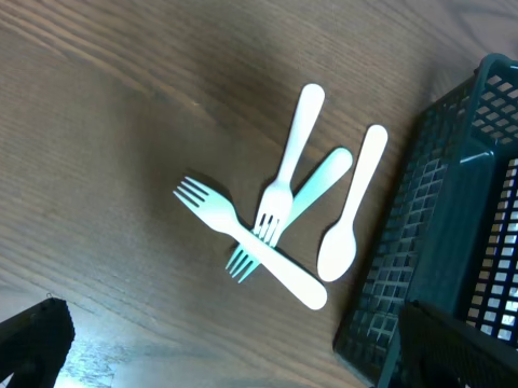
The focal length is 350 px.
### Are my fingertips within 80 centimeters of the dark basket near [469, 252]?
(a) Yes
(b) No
a

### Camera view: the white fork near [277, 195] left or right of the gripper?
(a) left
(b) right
b

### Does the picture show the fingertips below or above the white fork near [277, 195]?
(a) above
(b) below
b

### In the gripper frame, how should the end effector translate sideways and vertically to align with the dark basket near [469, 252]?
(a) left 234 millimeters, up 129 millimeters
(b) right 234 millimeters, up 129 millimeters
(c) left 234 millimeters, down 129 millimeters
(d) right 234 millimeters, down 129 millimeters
d

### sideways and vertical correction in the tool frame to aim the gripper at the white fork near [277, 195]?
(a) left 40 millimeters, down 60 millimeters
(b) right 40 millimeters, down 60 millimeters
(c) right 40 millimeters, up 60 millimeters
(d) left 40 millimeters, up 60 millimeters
b

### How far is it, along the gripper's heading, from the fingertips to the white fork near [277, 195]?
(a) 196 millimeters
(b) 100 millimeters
a

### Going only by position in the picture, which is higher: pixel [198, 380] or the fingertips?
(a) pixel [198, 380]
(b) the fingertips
b

